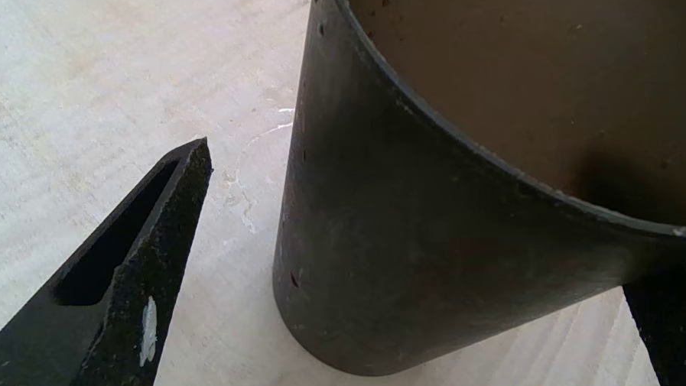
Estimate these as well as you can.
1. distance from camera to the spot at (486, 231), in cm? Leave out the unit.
6.5
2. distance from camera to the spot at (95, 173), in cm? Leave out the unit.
16.7
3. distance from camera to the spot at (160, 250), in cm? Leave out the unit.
9.6
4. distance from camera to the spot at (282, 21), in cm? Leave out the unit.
23.0
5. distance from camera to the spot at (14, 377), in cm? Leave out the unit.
6.6
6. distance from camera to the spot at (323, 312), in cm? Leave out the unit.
12.1
